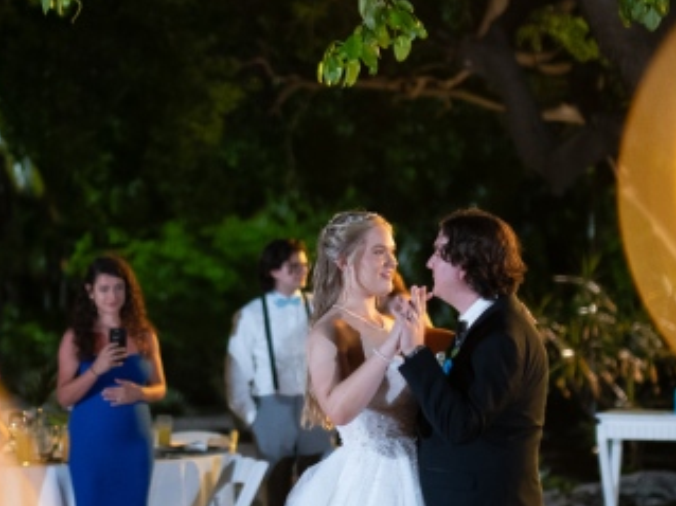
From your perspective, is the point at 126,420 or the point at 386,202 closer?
the point at 126,420

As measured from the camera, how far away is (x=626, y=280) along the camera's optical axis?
25.9m

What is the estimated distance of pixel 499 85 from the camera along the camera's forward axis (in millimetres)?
18854

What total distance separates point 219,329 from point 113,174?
313 cm

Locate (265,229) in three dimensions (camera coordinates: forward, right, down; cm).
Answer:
(3042, -119, -38)

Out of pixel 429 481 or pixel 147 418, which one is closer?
pixel 429 481

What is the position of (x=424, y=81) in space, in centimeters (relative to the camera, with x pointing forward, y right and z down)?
(2201, 103, -204)

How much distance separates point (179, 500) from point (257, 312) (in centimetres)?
121

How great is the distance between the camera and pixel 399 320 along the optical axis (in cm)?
617

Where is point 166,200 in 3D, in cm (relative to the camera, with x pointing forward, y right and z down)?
(3147, -294, -91)

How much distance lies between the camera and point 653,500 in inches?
659

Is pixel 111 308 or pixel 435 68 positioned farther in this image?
pixel 435 68

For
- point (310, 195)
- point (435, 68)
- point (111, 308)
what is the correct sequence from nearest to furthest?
point (111, 308) → point (435, 68) → point (310, 195)

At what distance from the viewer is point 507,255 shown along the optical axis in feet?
20.9

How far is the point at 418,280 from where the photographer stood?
2764 cm

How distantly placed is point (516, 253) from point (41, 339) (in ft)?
81.5

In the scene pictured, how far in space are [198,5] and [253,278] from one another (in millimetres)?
11025

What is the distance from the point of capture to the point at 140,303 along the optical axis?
9.95 metres

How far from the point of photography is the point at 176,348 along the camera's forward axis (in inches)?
1160

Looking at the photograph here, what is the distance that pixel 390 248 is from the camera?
262 inches

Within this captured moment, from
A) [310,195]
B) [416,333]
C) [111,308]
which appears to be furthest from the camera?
[310,195]

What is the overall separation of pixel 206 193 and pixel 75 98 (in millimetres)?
3958

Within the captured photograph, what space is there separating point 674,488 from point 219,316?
44.3 ft
